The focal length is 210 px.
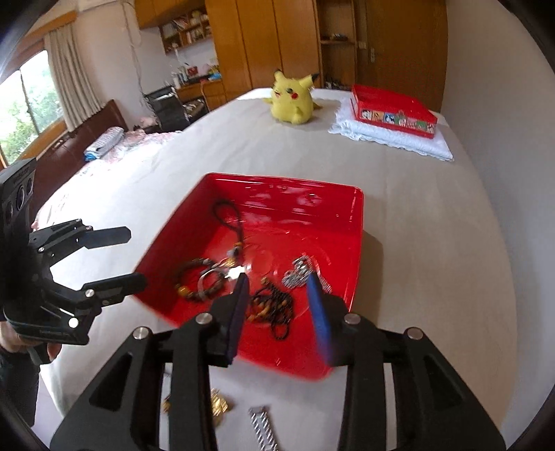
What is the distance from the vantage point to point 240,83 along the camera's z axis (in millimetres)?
1872

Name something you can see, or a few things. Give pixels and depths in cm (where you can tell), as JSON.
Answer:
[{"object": "folded white cloth", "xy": [392, 141], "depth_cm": 45.3}, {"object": "silver chain", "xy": [298, 272]}, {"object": "red box", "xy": [392, 109], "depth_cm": 44.3}, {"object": "black bead necklace", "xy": [274, 309]}, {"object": "yellow plush toy", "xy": [293, 101], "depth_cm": 50.2}, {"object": "silver band", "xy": [264, 430]}]

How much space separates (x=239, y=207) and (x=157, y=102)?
2340 millimetres

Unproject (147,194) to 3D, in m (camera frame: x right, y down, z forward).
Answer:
(-0.312, -0.078, 0.435)

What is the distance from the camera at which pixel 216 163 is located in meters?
0.469

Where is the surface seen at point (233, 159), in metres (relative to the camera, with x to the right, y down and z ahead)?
(-0.106, -0.157, 0.471)

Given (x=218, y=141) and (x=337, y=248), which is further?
(x=218, y=141)

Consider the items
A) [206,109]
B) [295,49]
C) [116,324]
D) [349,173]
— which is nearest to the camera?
[116,324]

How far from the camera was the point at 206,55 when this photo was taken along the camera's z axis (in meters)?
2.168

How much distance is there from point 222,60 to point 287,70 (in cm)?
74.4

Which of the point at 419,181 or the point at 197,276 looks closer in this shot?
the point at 197,276

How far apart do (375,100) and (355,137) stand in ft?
0.885

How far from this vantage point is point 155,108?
187.6 cm

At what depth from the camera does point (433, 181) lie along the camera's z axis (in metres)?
0.360

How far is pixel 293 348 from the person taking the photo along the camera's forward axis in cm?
20.6

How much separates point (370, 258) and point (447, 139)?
590 millimetres

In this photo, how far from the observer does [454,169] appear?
1.261 feet

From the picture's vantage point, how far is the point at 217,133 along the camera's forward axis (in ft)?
1.957
